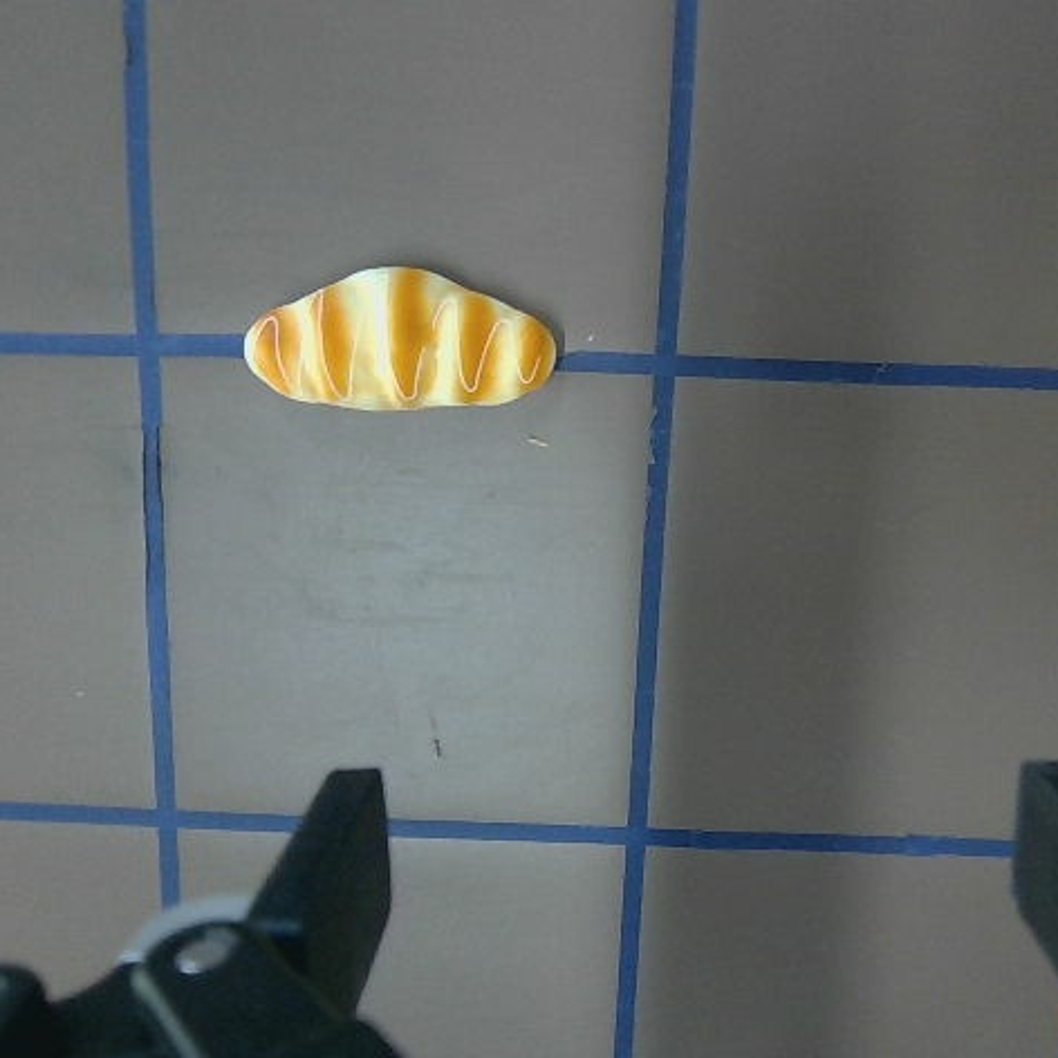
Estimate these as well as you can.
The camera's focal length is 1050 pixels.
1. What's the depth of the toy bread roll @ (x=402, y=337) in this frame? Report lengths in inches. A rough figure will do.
Approximately 17 in.
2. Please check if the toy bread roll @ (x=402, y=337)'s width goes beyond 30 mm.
yes
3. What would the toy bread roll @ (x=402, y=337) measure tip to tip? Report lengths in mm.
It's about 132 mm long.
